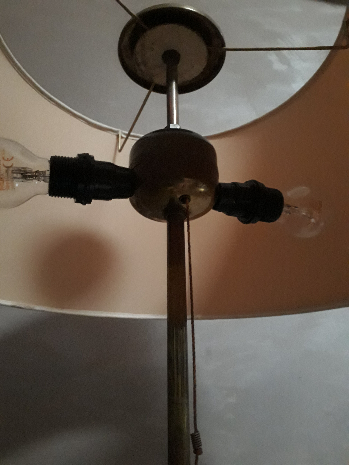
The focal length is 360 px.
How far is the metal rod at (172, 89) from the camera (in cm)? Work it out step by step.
Opposite edges: (171, 50), (171, 128)
Actual span ≈ 6.6 cm
Span in pixels = 128 - 50 = 78 px
Distance from the camera = focal length × actual span / span in pixels = 360 × 6.6 / 78 = 30.5 cm
